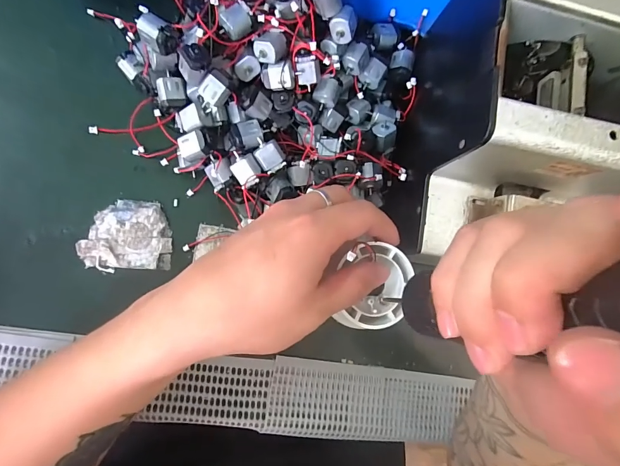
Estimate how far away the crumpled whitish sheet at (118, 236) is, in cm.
27.7
